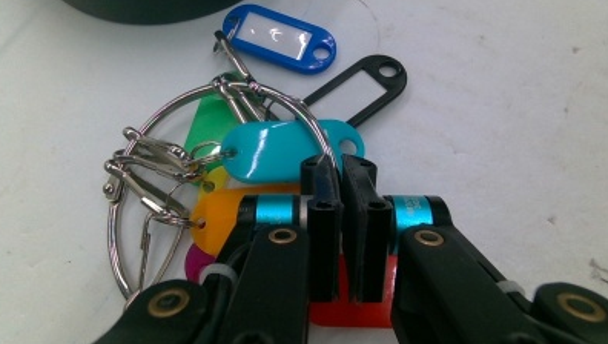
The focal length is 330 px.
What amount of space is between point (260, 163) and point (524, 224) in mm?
93

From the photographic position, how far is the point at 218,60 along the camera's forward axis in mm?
139

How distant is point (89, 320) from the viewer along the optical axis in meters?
0.117

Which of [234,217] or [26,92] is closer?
[234,217]

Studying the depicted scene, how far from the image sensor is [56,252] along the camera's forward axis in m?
0.124

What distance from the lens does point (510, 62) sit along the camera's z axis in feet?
0.429

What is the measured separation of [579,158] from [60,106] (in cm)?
20.5

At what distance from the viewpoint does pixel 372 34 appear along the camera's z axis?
13.8cm

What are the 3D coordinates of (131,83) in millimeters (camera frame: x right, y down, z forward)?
(-73, -37, 140)

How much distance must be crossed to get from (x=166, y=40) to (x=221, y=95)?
0.046 metres

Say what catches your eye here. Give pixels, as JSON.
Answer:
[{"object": "large metal ring", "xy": [131, 206]}]

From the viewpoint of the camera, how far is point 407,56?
5.29 inches

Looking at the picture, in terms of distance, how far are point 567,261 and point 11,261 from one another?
19.8 centimetres

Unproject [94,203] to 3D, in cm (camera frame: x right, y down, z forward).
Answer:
(-8.1, 1.2, 12.7)

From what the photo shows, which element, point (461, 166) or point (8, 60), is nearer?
point (461, 166)

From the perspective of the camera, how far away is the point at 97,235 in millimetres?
124

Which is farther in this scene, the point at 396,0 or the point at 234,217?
the point at 396,0

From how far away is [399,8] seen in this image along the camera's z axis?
0.140 metres
